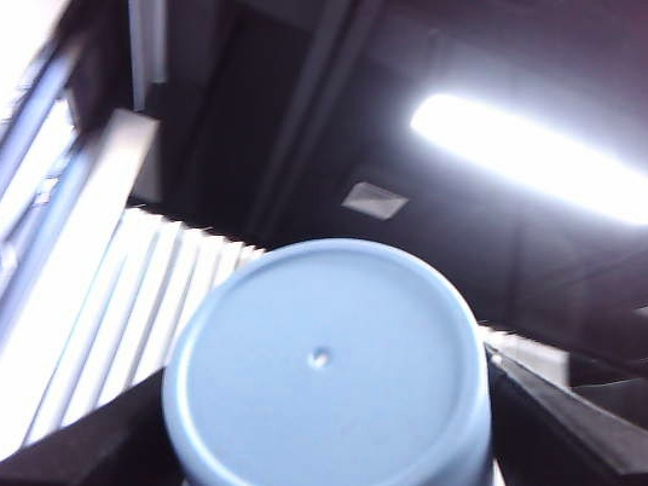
Query: Depth reading at the point at (490, 466)? In centimeters, please. Return JSON.
Result: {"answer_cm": 9.5}
Query: How far would I have to move to get from the point at (314, 429) to the point at (347, 372) in a straight line? In centimeters, please. Return JSON.
Result: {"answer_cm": 1.1}
Query: Looking at this photo, what's the depth of the point at (347, 372)? In centimeters, please. Return JSON.
Result: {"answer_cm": 9.6}
Query: Tell me if the point at (347, 354) is nearer to the camera than 13 centimetres. Return JSON.
Result: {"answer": true}
Query: what is distance of the point at (400, 371) to the camera
In centimeters, please. Return JSON.
Result: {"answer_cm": 9.5}
Query: What's the depth to the point at (314, 429)? In centimeters, please. Return JSON.
Result: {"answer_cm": 9.0}
